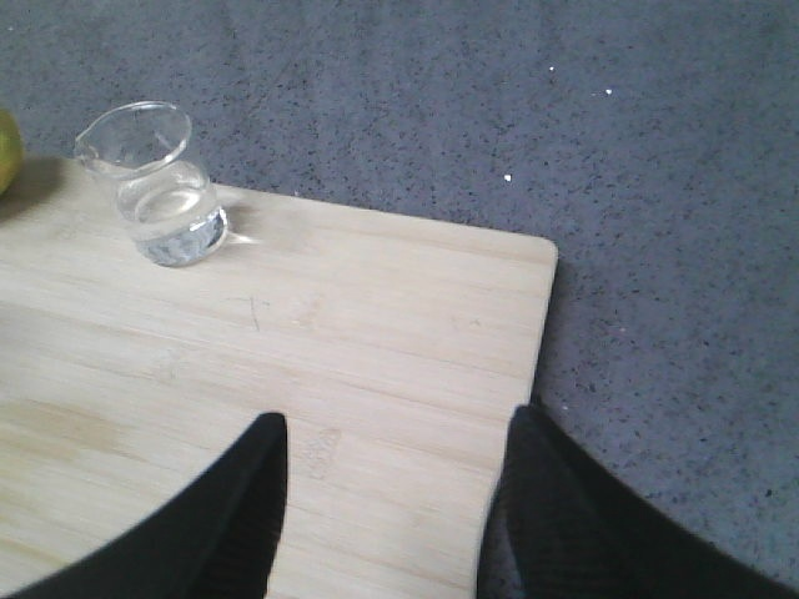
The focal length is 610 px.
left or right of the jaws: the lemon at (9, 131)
Left.
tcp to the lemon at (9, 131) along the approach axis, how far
225 mm.
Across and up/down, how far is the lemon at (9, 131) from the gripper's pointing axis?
Left by 198 mm / up by 35 mm.
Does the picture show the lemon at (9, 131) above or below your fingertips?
Above.
